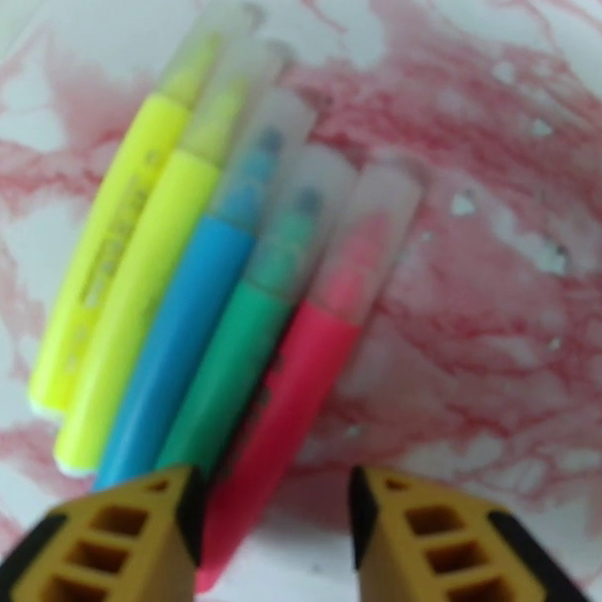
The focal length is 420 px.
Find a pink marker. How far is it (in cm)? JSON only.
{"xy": [319, 343], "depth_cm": 9.1}
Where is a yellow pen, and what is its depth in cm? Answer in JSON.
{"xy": [179, 200], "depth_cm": 9.6}
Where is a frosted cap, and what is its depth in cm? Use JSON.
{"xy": [363, 251], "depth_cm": 9.5}
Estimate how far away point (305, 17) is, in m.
0.104
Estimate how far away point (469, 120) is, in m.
0.097
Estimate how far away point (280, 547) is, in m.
0.104
